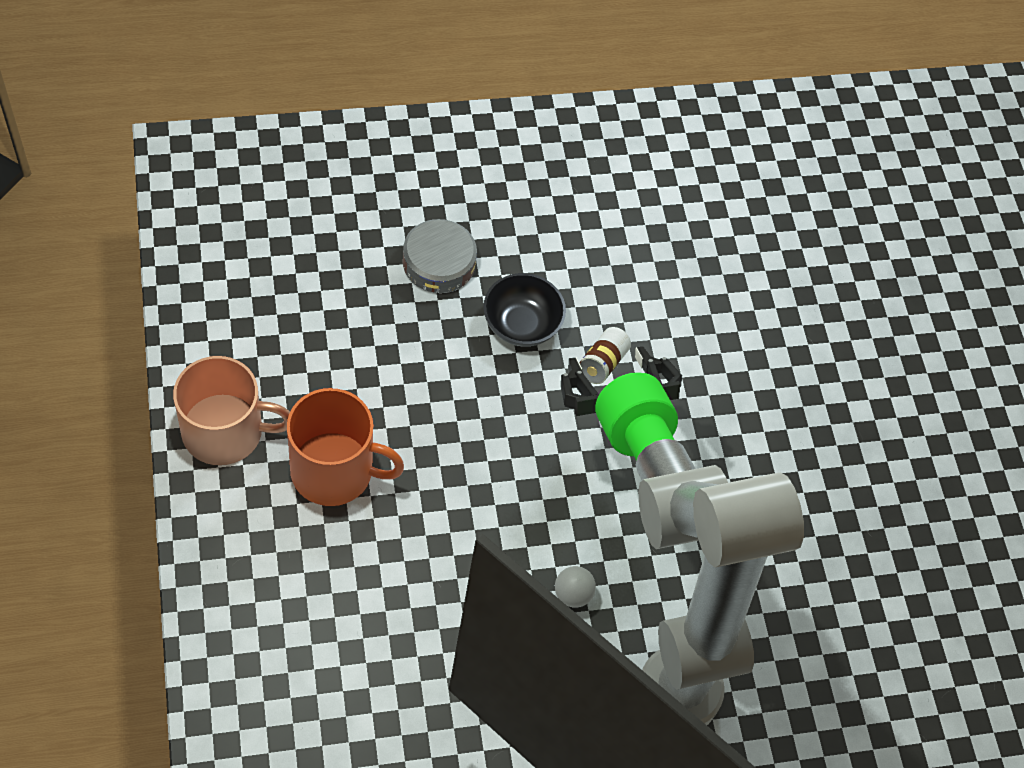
Operator: What is the distance between the camera and the mug at (334, 439)? Use feet. No need to be exact. Answer in JSON.
Robot: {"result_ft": 6}
Operator: In this photo, does the bowl at (524, 309) lie less than 3 feet from the point the shot was taken from? Answer in JSON.
Robot: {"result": false}
Operator: i need the depth for the can at (439, 256)
Use feet. No need to be exact. Answer in JSON.
Robot: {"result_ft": 6}
Operator: Say the depth of the battery at (605, 355). Use feet. No need to be exact. Answer in JSON.
Robot: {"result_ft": 5}
